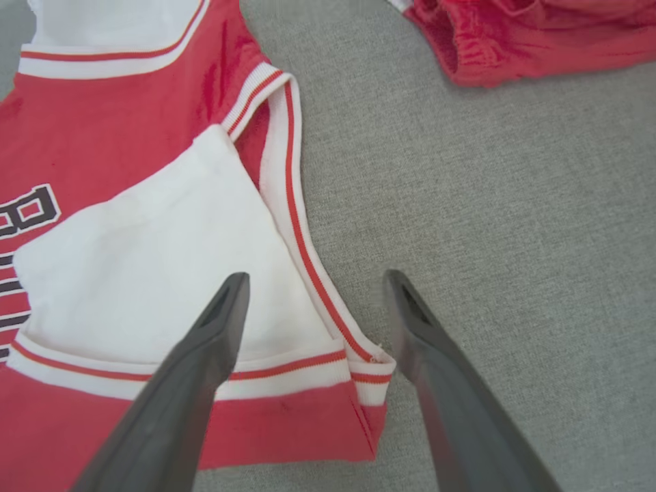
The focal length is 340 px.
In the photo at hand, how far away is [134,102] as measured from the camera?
0.204 meters

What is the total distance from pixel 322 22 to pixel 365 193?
115mm

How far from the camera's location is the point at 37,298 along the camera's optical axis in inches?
6.64

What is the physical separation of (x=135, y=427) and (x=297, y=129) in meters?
0.151

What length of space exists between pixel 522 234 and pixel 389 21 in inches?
5.55

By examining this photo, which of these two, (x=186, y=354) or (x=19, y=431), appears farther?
(x=19, y=431)

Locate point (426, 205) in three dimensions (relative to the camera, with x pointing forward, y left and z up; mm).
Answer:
(160, -46, 19)

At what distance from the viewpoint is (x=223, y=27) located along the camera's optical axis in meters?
0.194

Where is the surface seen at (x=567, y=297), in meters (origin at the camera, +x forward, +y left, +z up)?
(0.143, -0.104, -0.022)

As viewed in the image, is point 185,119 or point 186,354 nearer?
point 186,354

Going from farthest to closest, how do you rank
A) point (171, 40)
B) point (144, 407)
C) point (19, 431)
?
point (171, 40) → point (19, 431) → point (144, 407)

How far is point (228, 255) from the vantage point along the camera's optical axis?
0.160 m

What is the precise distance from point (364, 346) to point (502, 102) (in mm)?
138

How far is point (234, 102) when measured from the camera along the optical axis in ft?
0.592

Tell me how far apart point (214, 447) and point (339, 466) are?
5.6 cm

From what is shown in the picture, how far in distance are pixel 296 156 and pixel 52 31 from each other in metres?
0.198

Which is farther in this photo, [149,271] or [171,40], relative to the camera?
[171,40]

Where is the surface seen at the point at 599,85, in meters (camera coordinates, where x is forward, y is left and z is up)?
(0.170, -0.136, 0.081)

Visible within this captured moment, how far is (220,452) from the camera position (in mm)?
142

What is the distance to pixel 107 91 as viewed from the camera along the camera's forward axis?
0.208 metres

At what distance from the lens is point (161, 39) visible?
21.6 centimetres

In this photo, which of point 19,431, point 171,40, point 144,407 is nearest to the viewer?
point 144,407

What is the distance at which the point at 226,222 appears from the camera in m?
0.164
